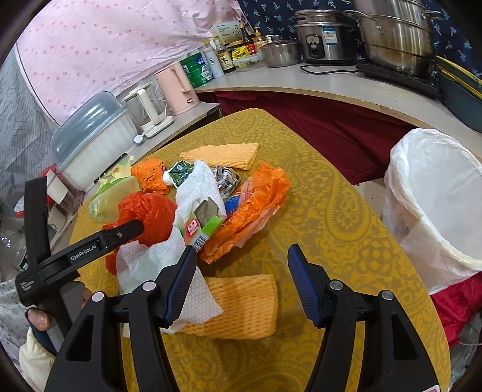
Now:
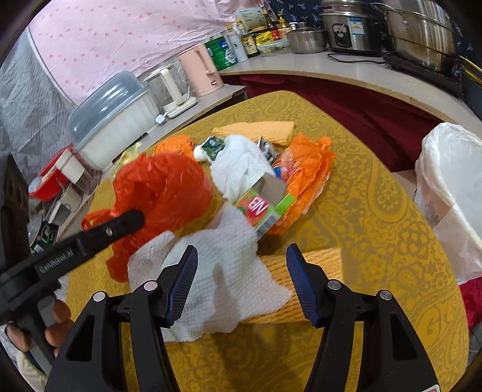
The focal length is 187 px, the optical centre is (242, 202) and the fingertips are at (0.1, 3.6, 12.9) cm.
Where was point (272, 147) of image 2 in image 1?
[231, 173]
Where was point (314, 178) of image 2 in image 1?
[260, 211]
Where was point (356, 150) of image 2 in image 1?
[319, 167]
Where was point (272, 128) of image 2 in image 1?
[236, 151]
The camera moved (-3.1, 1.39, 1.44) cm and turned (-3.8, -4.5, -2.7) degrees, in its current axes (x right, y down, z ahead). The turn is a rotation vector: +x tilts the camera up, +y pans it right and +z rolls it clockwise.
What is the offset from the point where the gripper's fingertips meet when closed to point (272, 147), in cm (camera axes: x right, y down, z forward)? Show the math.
In image 1: (231, 173)
Lens distortion: small
Without the rotation = (231, 173) rotated by (3.8, 4.5, 2.7) degrees = (247, 160)
Disparity in x = 247 - 272 = -25 px
Pixels from centre = 247 - 242 = 5 px
Depth = (focal length × move right - pixels from centre × move ahead) / disparity = (187 × (-3.1) - 5 × 1.44) / (-25) = (-579.7 - 7.2) / (-25) = -586.9 / (-25) = 23.5 cm
Right of the camera ≈ 3.9 cm
Down from the camera ≈ -7.3 cm
From the fingertips = (right, down, depth) - fingertips = (3.9, -7.3, 23.5) - (0.1, 3.6, 12.9) = (3.8, -10.9, 10.6) cm
Is that point where the fingertips would close? no
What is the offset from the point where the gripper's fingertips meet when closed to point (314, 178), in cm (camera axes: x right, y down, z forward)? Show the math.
In image 1: (260, 211)
Lens distortion: too large to triangulate
Depth by eye ≈ 18.5 cm
Right of the camera ≈ 7.6 cm
Down from the camera ≈ -2.5 cm
From the fingertips = (right, down, depth) - fingertips = (7.6, -2.5, 18.5) - (0.1, 3.6, 12.9) = (7.5, -6.1, 5.6) cm
Is that point where the fingertips would close? no
